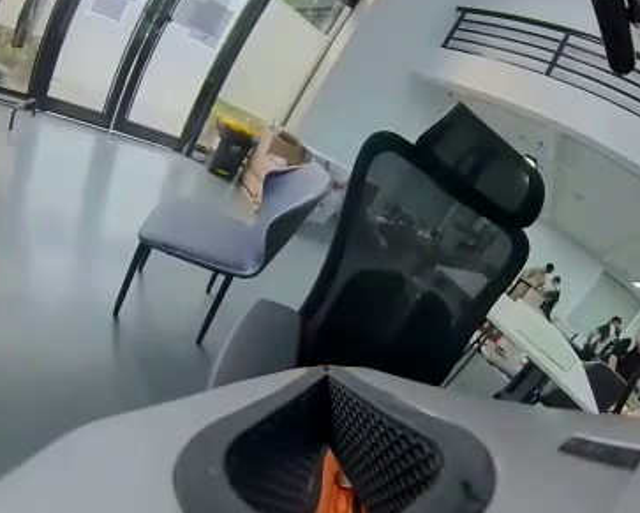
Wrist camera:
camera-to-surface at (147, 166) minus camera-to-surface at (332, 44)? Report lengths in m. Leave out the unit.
-0.52
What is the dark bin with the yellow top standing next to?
Some cardboard boxes
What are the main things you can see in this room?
Chairs, tables, glass doors, a bin, cardboard, a railing and people
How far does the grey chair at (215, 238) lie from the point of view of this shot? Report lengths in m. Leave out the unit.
0.91
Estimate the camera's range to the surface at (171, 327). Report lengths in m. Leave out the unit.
1.01
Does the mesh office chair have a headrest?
Yes, it has a black headrest at the top.
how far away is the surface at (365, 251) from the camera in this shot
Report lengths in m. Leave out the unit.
0.56
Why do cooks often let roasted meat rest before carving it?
Resting helps the meat hold on to its juices when it is cut.
